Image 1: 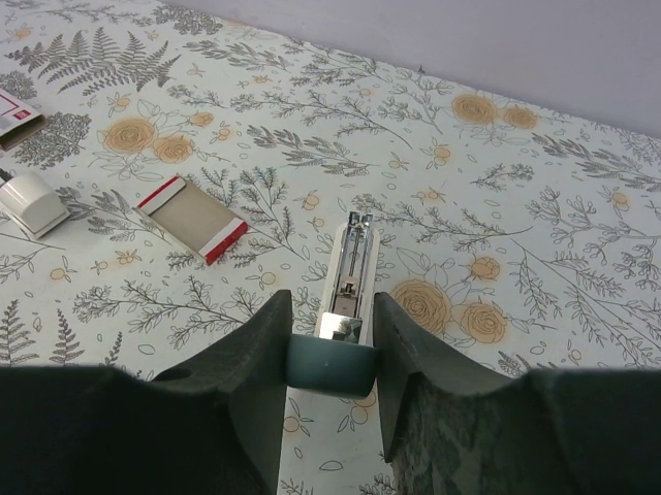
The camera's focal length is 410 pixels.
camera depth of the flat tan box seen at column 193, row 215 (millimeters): 280
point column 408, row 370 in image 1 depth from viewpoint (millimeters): 79
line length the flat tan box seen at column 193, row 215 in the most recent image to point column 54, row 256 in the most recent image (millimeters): 92
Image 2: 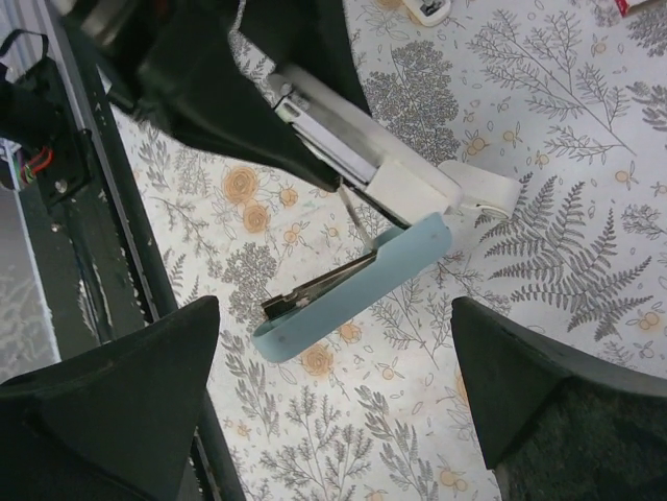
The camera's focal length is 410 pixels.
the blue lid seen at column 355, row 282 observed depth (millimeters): 181
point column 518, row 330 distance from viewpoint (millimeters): 108
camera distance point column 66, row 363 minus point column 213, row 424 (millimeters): -306
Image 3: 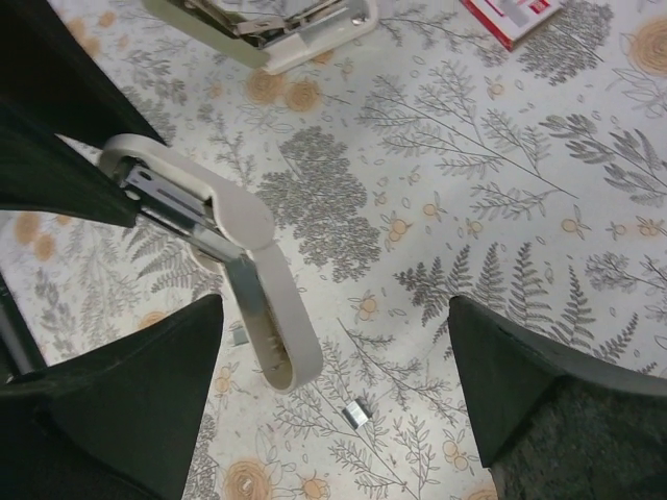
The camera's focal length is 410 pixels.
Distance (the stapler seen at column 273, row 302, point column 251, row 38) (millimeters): 253
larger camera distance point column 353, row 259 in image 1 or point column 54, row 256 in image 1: point column 54, row 256 in image 1
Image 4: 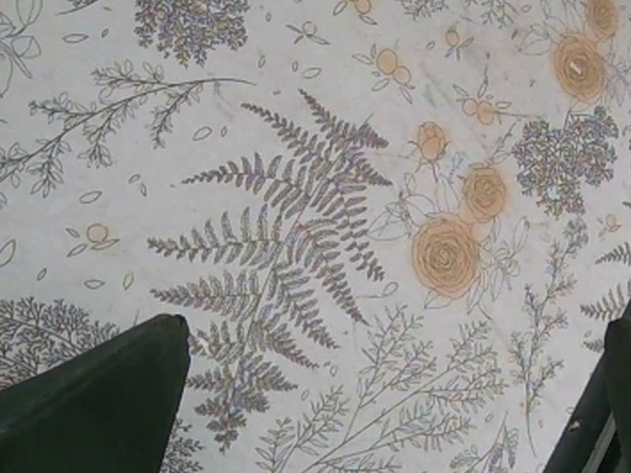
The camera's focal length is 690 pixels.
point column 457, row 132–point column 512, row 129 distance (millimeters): 36
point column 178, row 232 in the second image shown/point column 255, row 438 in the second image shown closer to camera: point column 255, row 438 in the second image shown
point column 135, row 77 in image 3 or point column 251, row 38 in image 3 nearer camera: point column 251, row 38 in image 3
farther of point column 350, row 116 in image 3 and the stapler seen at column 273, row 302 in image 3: point column 350, row 116 in image 3
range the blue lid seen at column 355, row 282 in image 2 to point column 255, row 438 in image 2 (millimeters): 257
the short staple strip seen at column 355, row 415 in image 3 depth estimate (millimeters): 279
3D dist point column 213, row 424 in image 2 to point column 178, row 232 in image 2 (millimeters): 196
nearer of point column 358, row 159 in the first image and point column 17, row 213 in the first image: point column 17, row 213 in the first image
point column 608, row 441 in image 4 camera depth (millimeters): 367
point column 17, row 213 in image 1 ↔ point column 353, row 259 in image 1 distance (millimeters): 183
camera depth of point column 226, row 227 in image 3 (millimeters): 149
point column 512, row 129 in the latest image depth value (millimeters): 364
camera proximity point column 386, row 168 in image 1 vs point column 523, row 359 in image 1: point column 523, row 359 in image 1
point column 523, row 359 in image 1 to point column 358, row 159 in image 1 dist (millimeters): 183
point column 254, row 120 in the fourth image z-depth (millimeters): 308
